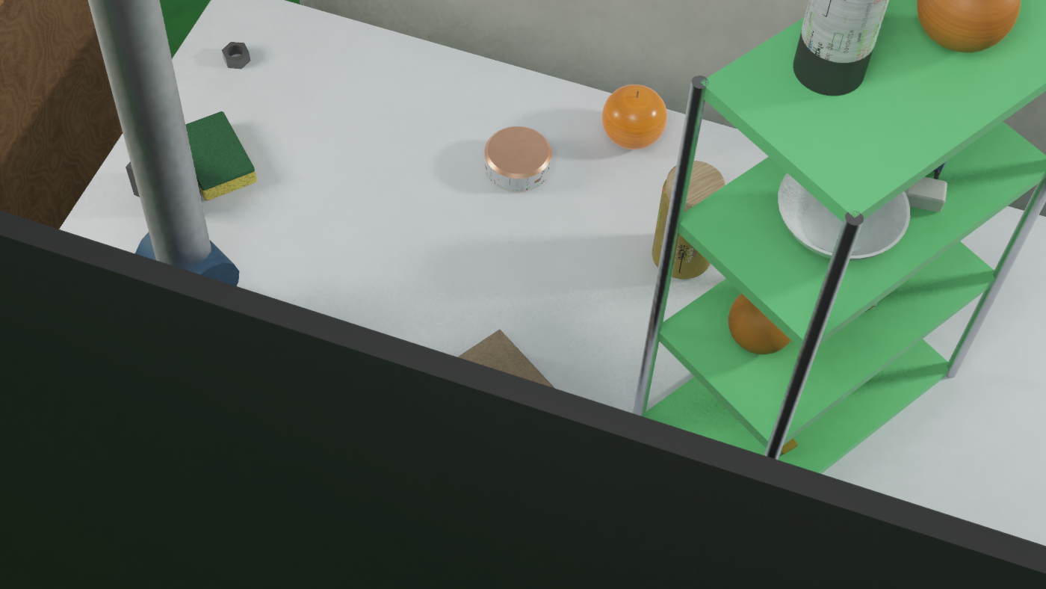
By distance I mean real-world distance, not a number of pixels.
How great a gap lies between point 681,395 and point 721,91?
1.859 feet

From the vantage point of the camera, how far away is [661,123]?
190.7 cm

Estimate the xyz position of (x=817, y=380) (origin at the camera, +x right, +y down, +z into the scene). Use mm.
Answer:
(299, 87, 1527)

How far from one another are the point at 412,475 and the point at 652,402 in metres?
0.587

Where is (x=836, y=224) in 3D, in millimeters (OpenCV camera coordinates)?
(291, -65, 1397)

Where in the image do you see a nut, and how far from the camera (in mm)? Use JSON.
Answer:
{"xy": [235, 50], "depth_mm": 2018}

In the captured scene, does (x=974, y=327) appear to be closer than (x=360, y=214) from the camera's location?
Yes

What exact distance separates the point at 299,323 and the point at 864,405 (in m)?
0.857

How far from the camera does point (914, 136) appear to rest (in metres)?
1.218

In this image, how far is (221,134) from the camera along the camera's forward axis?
1910 millimetres

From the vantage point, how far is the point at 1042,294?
1.841 metres

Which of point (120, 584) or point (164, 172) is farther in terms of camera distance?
point (120, 584)

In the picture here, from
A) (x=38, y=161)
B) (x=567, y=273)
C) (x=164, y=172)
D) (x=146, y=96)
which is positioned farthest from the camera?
(x=38, y=161)

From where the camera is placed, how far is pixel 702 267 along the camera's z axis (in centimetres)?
182.5

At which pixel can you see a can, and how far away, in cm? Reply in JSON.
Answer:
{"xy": [517, 158], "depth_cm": 189.2}

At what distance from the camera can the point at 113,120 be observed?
2277 millimetres

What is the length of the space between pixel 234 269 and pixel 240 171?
0.234m

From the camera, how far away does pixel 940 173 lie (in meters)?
1.436

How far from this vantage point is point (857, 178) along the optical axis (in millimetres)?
1193
